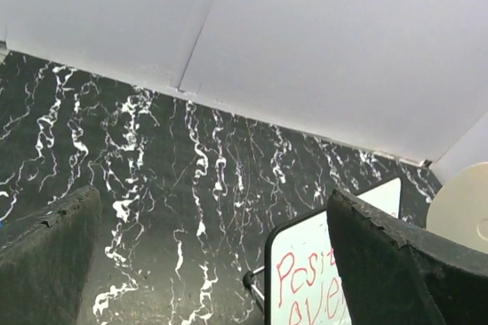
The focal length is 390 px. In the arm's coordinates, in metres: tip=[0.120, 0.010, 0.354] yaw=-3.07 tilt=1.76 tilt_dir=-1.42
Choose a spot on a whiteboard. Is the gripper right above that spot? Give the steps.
Whiteboard: pixel (308, 321)
Going straight down, the gripper lands: below the picture
Error right in the picture ≈ 0.221 m
Error up in the picture ≈ 0.117 m
Picture right, in the arm's axes = (cos(yaw), sin(yaw)) = (cos(-3.07), sin(-3.07)) = (-0.997, -0.072)
Picture up, in the arm's axes = (-sin(yaw), cos(yaw)) = (0.072, -0.997)
Move = error right * picture right + error up * picture up = 0.221 * (-0.997, -0.072) + 0.117 * (0.072, -0.997) = (-0.212, -0.133) m
Goal = tip + move = (0.120, 0.010) + (-0.212, -0.133) = (-0.092, -0.123) m
Length of the move = sqrt((-0.212)^2 + (-0.133)^2) = 0.250 m
Lined up (within 0.02 m)? 0.250 >= 0.02, so no
